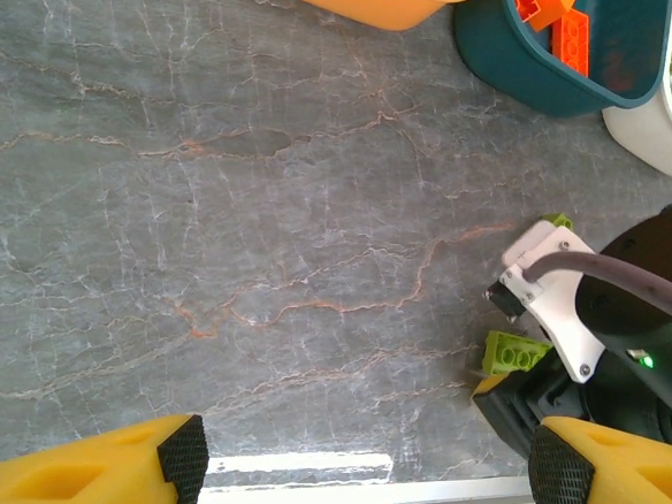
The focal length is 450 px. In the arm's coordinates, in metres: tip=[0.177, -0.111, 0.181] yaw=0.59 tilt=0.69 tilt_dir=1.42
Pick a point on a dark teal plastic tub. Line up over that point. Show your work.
Dark teal plastic tub: at (499, 47)
Going straight down, the gripper lands at: (217, 344)
Error right in the image ≈ 0.173 m
Error up in the image ≈ 0.186 m
Image right, in the arm's axes = (cos(yaw), sin(yaw)) = (cos(0.59), sin(0.59)) = (0.831, 0.556)
Image up, in the arm's axes = (-sin(yaw), cos(yaw)) = (-0.556, 0.831)
Move = error right × image right + error up × image up = 0.173 × (0.831, 0.556) + 0.186 × (-0.556, 0.831) = (0.040, 0.251) m
Target = tip + move = (0.177, -0.111) + (0.040, 0.251) = (0.217, 0.140) m
Distance to move = √(0.040² + 0.251²) = 0.254 m
Lined up already (within 0.02 m)? 0.254 ≥ 0.02, so no
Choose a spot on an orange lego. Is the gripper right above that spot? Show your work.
Orange lego: at (571, 28)
Going straight down, the gripper lands at: (217, 344)
Error right in the image ≈ 0.280 m
Error up in the image ≈ 0.242 m
Image right, in the arm's axes = (cos(yaw), sin(yaw)) = (cos(0.59), sin(0.59)) = (0.831, 0.556)
Image up, in the arm's axes = (-sin(yaw), cos(yaw)) = (-0.556, 0.831)
Move = error right × image right + error up × image up = 0.280 × (0.831, 0.556) + 0.242 × (-0.556, 0.831) = (0.098, 0.357) m
Target = tip + move = (0.177, -0.111) + (0.098, 0.357) = (0.275, 0.246) m
Distance to move = √(0.098² + 0.357²) = 0.370 m
Lined up (within 0.02 m)? 0.370 ≥ 0.02, so no
